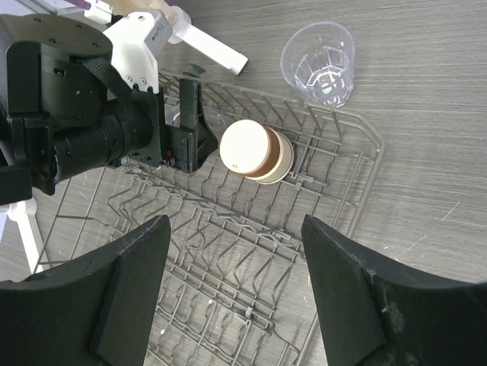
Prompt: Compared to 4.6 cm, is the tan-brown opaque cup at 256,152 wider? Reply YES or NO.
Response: YES

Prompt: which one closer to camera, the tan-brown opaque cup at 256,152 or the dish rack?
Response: tan-brown opaque cup

